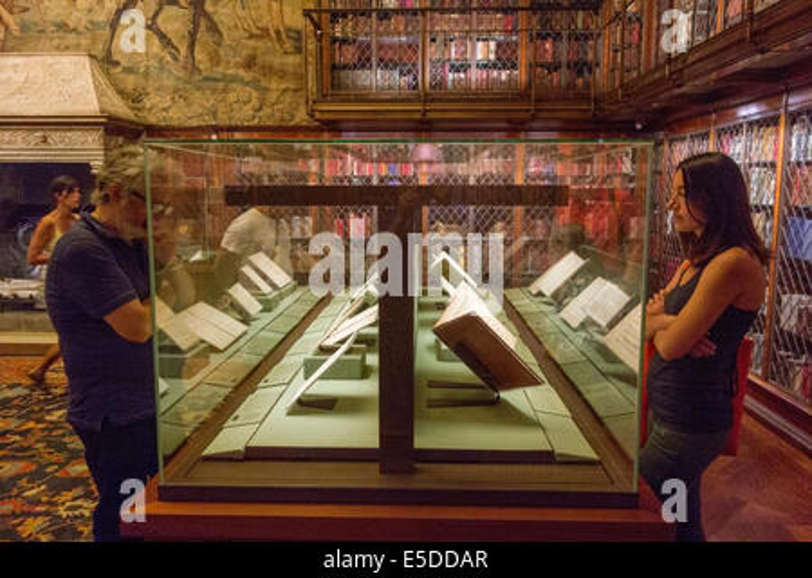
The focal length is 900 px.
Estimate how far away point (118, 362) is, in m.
2.527
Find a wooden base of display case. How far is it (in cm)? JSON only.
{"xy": [397, 519], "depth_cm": 204.6}
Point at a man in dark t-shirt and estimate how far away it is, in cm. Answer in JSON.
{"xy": [107, 335], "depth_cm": 250.4}
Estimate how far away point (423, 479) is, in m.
2.132
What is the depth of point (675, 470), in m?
2.518
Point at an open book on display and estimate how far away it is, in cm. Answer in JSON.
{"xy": [482, 342], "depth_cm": 231.2}
